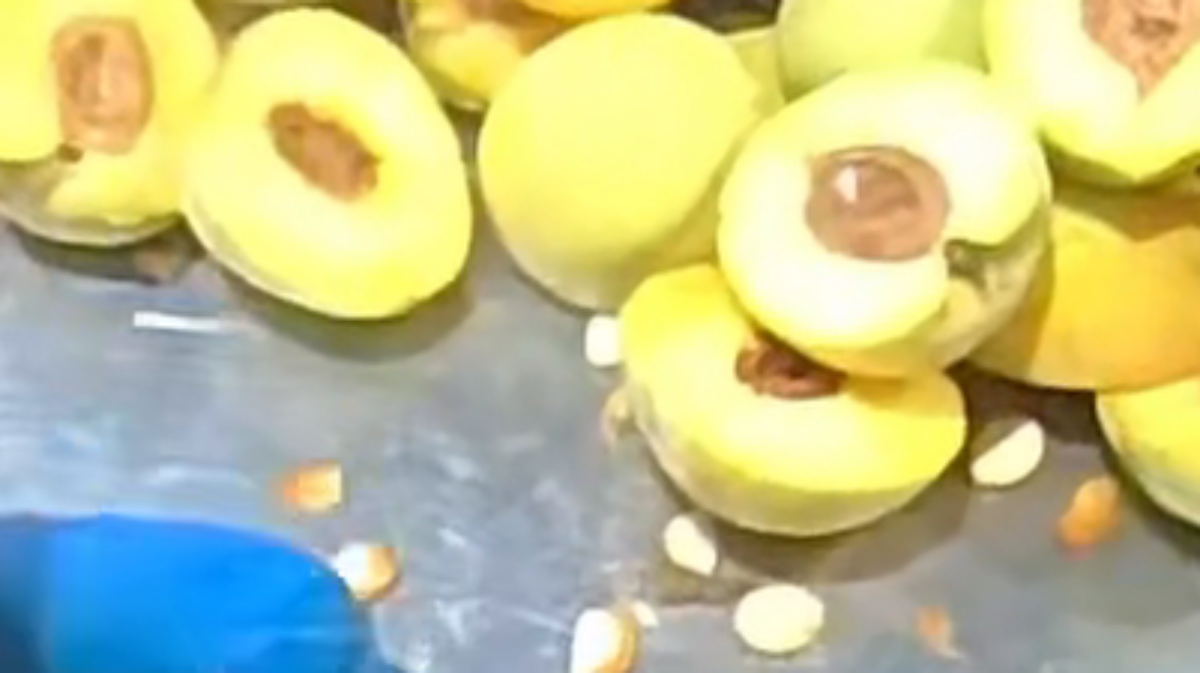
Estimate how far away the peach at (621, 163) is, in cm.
43.3
